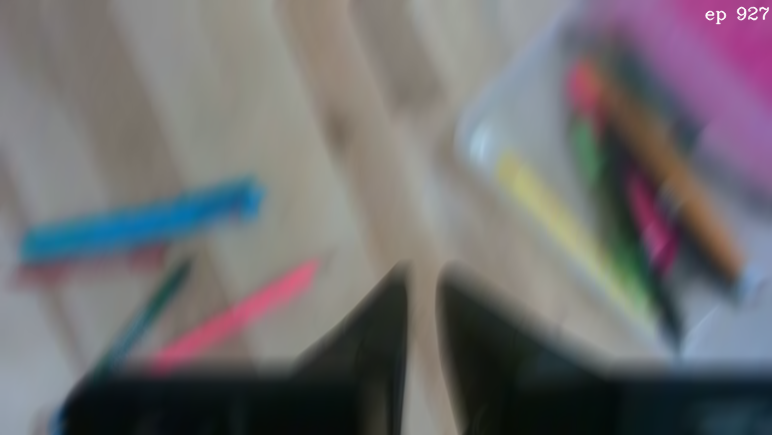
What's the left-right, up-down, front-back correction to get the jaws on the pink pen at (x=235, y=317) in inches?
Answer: Left by 3.9 in, then down by 3.1 in, then forward by 3.9 in
